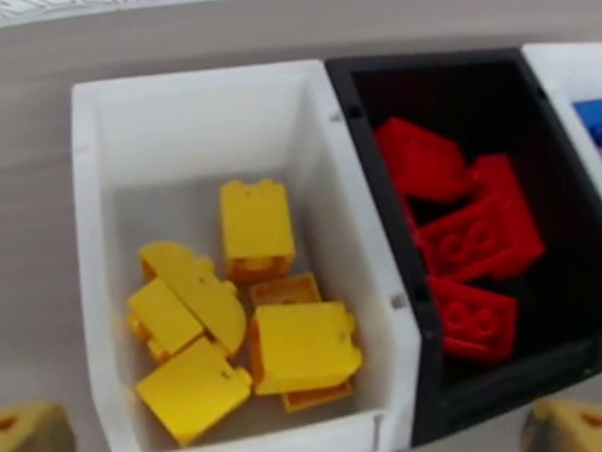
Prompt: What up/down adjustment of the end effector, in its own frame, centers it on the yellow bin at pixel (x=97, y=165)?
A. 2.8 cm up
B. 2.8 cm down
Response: B

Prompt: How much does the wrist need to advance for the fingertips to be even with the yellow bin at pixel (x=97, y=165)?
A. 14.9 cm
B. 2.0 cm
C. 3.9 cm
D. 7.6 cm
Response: A

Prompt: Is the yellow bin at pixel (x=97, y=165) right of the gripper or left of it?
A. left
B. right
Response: A

